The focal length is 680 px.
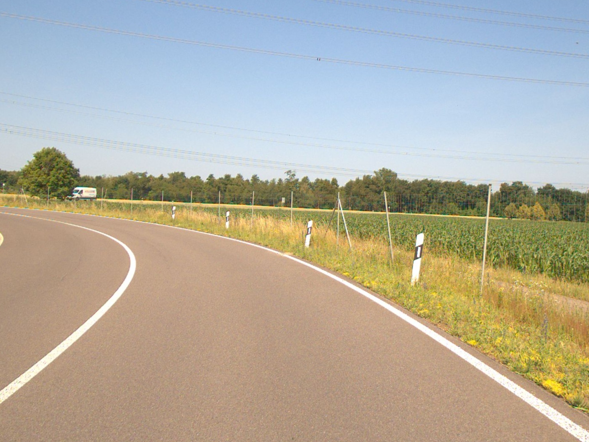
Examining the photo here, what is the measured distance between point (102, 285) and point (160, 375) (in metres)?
7.77

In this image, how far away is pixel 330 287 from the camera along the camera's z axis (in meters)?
12.8

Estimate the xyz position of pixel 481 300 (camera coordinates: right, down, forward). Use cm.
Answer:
(295, 119, 1069)

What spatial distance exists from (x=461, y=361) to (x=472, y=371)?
0.42 meters

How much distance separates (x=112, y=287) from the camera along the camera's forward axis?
1337cm

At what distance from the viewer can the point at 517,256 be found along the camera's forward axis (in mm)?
23455

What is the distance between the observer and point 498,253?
2443 cm

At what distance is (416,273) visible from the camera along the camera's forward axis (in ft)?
41.3

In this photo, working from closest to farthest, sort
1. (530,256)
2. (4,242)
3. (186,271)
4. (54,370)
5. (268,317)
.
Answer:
(54,370) < (268,317) < (186,271) < (530,256) < (4,242)

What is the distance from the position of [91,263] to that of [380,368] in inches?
542

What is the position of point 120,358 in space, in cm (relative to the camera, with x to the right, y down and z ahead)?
(-180, 136, 721)

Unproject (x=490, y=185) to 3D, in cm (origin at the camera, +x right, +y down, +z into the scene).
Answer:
(341, -58, 1171)

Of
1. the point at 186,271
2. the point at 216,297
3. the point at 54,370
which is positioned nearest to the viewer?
the point at 54,370

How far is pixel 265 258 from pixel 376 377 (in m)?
13.2

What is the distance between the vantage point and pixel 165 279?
14726 mm

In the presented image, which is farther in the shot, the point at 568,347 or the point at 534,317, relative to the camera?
the point at 534,317

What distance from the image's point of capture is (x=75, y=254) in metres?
22.1

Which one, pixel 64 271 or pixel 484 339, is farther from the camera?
pixel 64 271

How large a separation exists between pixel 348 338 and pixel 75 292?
22.0ft

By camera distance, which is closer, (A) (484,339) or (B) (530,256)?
(A) (484,339)

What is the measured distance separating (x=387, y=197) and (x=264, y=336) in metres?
9.03

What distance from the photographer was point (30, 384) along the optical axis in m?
6.23

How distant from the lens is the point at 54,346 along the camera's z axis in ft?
25.8
